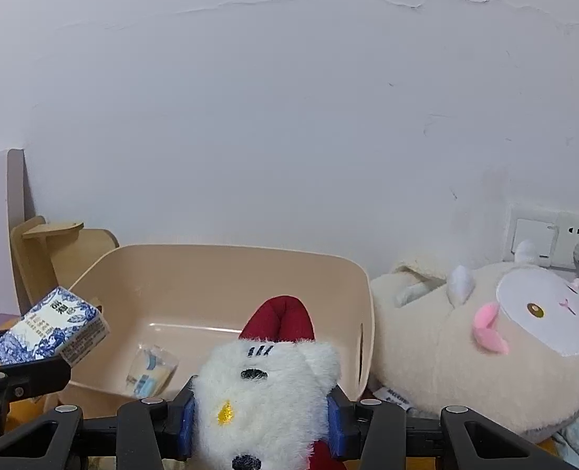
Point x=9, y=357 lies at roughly 0.165 m from the camera.
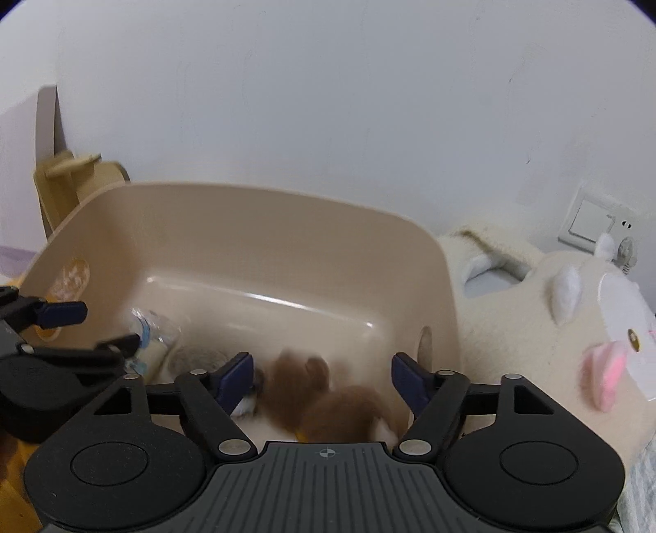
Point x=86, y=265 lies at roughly 0.218 m from the camera.
